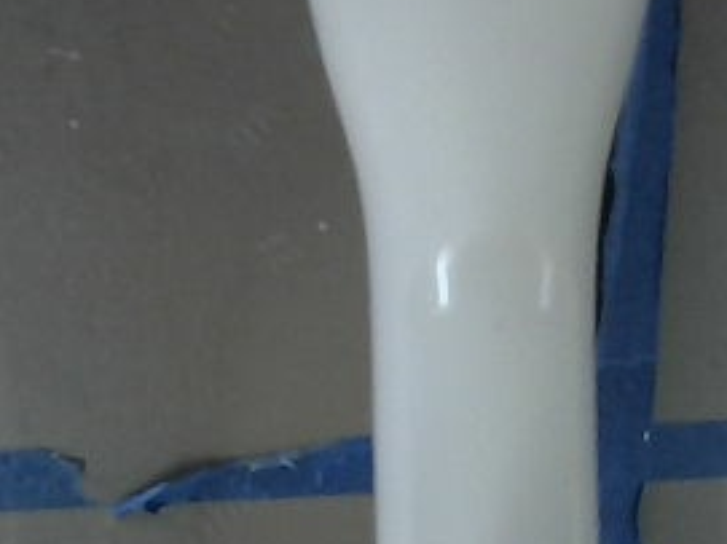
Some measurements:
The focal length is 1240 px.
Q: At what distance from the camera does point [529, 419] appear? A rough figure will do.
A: 5 inches
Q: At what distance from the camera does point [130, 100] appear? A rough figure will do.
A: 7 inches
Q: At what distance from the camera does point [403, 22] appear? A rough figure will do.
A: 5 inches
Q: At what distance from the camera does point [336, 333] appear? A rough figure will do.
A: 7 inches
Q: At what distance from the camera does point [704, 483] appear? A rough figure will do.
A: 8 inches
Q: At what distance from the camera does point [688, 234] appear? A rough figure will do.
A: 7 inches
